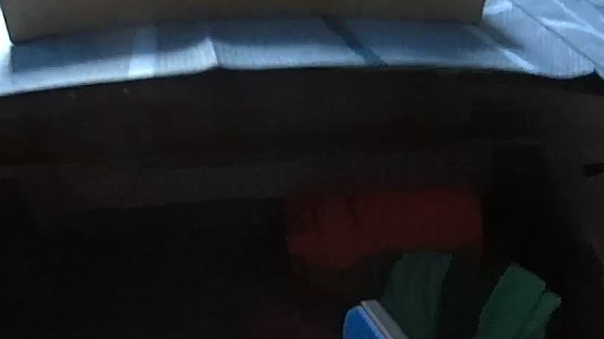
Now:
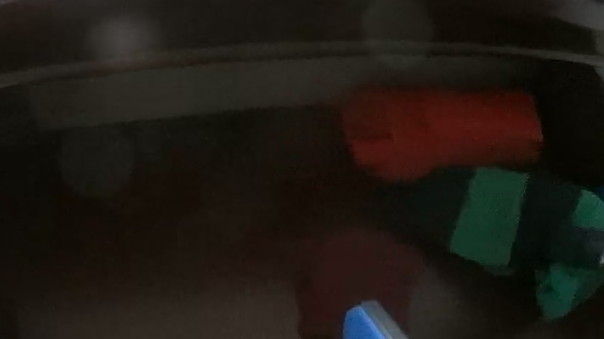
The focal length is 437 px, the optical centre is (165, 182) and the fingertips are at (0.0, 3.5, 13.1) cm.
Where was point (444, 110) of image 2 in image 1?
[377, 202]
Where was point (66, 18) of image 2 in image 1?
[38, 132]
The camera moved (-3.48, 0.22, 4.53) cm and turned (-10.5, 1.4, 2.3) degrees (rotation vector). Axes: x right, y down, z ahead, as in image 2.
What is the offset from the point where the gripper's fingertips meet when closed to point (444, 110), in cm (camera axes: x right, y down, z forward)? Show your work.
Match in image 1: (377, 202)
Lens distortion: too large to triangulate
Depth ~ 22.1 cm
Right of the camera ~ 16.8 cm
Down from the camera ~ -4.4 cm
Offset = (right, down, depth) - fingertips = (16.8, -4.4, 22.1) - (0.0, 3.5, 13.1) = (16.8, -7.9, 9.0) cm
Between the fingers? no
